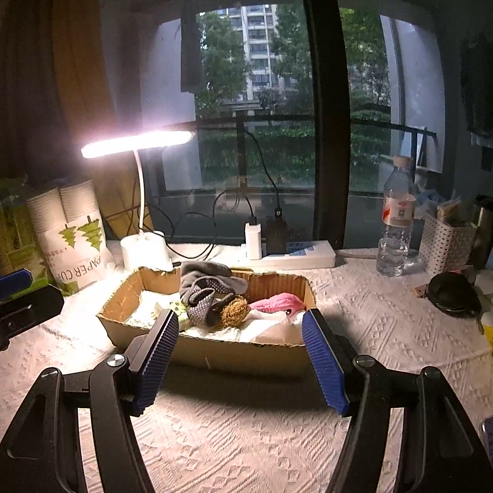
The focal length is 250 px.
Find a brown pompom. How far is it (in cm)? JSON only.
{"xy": [235, 311], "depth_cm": 27.6}
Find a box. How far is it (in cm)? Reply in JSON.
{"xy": [214, 354], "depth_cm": 23.9}
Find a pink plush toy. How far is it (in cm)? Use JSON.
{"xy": [286, 302], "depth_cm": 28.6}
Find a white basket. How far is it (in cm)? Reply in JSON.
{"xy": [445, 245], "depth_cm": 33.4}
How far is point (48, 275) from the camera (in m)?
0.392
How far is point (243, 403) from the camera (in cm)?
22.2
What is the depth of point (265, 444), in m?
0.176
